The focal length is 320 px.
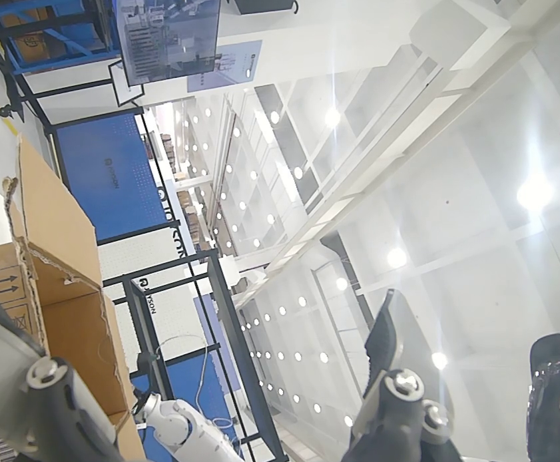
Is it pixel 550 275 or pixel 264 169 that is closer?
pixel 550 275

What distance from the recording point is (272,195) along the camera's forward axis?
6.228m

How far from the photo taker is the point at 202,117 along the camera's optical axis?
18.715ft

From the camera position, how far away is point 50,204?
0.360 meters

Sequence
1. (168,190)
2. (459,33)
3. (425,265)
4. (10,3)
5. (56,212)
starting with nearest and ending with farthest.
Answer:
1. (56,212)
2. (10,3)
3. (168,190)
4. (459,33)
5. (425,265)

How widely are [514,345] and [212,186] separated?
5560 millimetres

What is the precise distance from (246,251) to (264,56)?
339.8 centimetres

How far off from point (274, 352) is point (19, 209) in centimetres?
667.5

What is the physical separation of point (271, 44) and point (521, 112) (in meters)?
3.743

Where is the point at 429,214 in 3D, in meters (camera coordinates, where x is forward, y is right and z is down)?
(5.791, 2.490, -0.254)

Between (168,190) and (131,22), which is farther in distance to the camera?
(168,190)

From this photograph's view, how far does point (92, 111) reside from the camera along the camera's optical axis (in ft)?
11.913

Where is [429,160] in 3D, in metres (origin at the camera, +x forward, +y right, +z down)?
(5.760, 2.427, -1.125)

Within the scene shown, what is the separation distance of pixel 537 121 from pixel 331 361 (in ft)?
16.228

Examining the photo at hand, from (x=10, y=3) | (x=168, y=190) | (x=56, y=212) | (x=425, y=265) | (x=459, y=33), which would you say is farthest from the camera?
(x=425, y=265)

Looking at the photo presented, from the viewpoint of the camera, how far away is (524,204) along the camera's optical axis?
16.755 feet

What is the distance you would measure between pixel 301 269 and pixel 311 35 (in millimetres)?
4042

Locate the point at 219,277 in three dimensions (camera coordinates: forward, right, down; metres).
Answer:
(1.152, -0.221, 0.170)

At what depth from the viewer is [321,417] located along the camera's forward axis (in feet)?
20.235

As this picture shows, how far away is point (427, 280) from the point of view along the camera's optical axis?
5853 mm

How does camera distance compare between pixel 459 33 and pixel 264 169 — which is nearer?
pixel 459 33

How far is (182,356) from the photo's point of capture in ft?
9.769

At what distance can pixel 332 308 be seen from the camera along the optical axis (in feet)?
20.713
